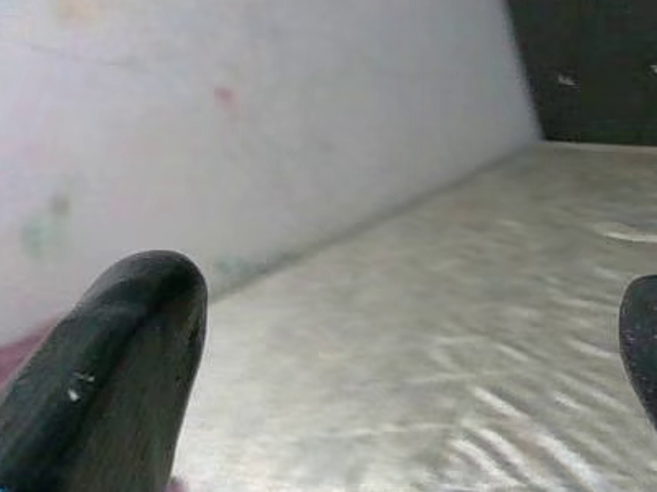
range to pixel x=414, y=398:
33 inches
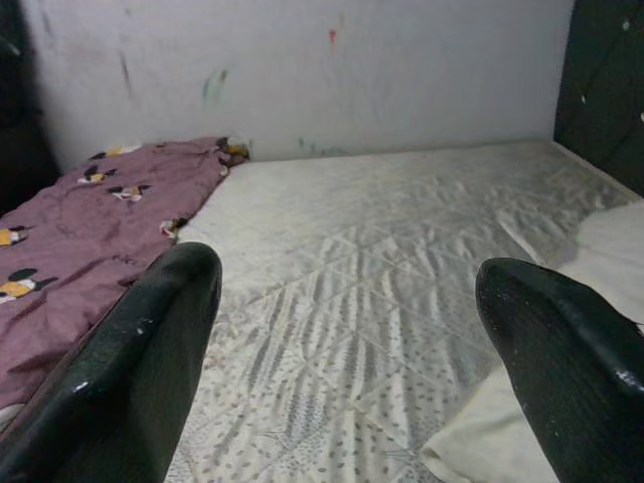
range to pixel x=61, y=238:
41 inches
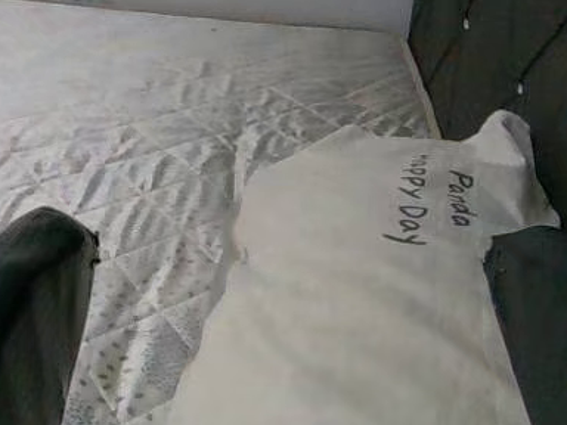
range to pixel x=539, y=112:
25 inches
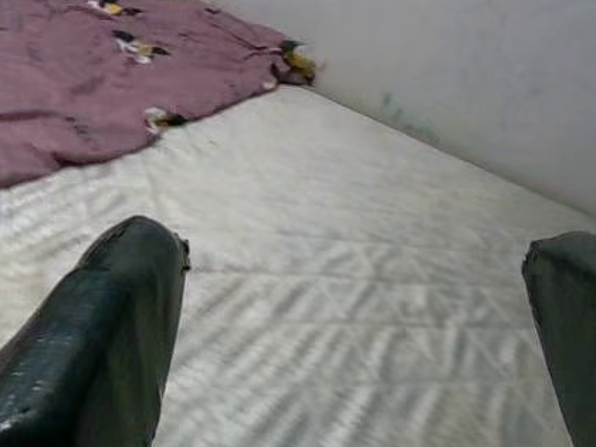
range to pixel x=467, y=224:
43 inches
